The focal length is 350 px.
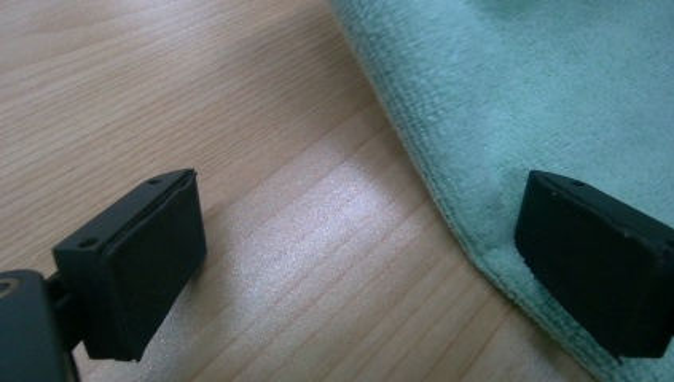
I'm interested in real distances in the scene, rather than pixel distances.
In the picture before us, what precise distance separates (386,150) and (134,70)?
94mm

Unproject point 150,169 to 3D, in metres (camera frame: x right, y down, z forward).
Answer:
(-0.058, -0.007, 0.108)

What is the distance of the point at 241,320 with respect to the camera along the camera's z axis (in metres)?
0.090

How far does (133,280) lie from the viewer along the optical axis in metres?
0.063

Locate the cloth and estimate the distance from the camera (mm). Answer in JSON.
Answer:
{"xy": [540, 96], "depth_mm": 106}

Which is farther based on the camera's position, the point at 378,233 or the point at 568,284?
the point at 378,233

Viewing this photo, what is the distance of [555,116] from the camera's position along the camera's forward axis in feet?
0.340

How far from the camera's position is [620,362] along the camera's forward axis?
0.076m

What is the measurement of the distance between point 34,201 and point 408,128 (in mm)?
112

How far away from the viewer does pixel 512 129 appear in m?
0.101

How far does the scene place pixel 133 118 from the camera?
115 mm

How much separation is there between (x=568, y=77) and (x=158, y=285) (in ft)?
0.427

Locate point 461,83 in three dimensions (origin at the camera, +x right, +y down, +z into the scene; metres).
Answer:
(0.035, -0.031, 0.098)

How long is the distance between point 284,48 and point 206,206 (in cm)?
6.6

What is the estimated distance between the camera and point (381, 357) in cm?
8.8

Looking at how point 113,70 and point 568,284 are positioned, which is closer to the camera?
point 568,284

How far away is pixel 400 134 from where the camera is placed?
0.320 feet
